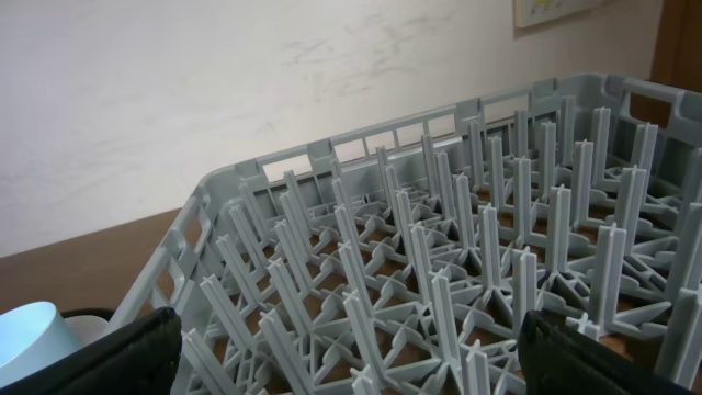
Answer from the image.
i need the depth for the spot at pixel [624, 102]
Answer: ~0.389 meters
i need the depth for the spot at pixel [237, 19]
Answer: ~0.512 meters
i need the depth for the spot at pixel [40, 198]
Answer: ~0.607 meters
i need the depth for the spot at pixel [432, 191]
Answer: ~0.430 meters
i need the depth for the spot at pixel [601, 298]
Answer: ~0.237 meters
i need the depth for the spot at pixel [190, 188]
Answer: ~0.623 meters
